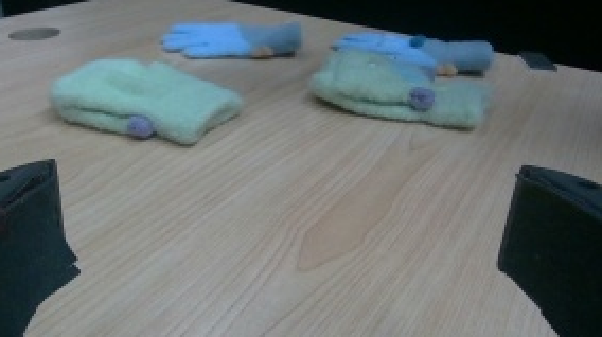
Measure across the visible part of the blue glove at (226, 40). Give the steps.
Actual span ≈ 12.8 cm
Opposite edges: (162, 42), (299, 39)
Span in the image = √((299 - 162)² + (42 - 39)²) = 137 px
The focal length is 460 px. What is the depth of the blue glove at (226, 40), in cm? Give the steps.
Depth = focal length × actual span / span in the image = 460 × 12.8 / 137 = 43.0 cm
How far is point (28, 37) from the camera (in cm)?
46.1
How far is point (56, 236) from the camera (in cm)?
8.7
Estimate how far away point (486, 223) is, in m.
0.218
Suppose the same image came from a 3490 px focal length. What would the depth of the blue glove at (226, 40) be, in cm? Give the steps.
Depth = focal length × actual span / span in the image = 3490 × 12.8 / 137 = 326.1 cm
